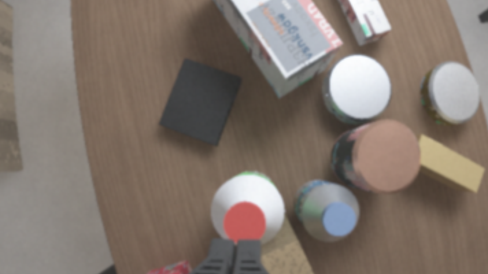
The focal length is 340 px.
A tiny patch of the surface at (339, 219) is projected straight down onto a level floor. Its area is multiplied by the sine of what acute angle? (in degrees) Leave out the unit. 90
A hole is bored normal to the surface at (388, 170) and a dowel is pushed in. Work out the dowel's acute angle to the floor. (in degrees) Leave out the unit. 90
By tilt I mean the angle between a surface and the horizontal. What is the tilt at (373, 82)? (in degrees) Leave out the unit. 0
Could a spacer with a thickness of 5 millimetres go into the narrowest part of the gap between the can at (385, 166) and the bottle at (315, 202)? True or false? True.
